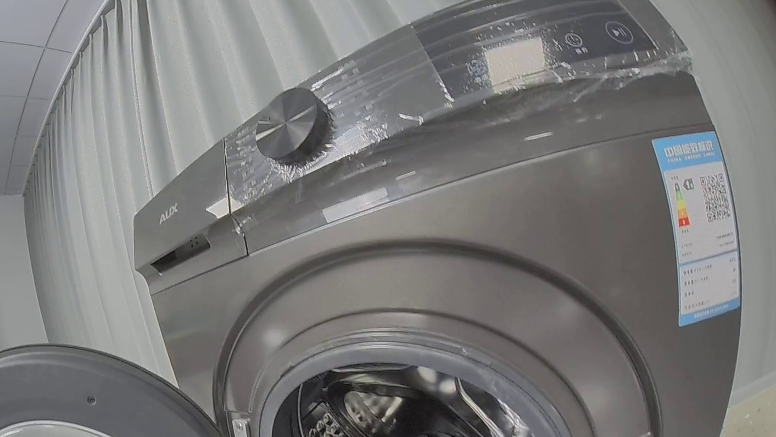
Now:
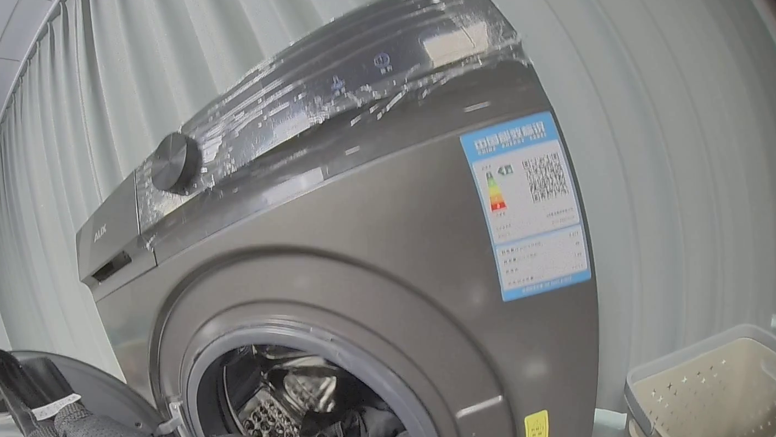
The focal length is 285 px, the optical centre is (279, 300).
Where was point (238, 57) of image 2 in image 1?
[309, 53]
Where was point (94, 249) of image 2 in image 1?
[159, 233]
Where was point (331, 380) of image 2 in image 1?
[397, 400]
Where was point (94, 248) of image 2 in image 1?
[159, 232]
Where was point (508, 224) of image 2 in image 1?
[690, 242]
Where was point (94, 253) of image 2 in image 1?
[157, 238]
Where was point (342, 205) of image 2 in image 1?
[531, 196]
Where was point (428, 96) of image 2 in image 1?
[621, 89]
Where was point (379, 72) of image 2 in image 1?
[574, 52]
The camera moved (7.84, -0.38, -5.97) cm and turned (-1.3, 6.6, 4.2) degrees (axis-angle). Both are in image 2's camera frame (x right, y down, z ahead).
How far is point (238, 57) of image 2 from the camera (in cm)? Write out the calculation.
Match in image 1: (309, 53)
Lens distortion: too large to triangulate
Depth ≈ 70.5 cm
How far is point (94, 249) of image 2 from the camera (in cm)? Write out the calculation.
Match in image 1: (159, 233)
Lens distortion: too large to triangulate
Depth ≈ 37.0 cm
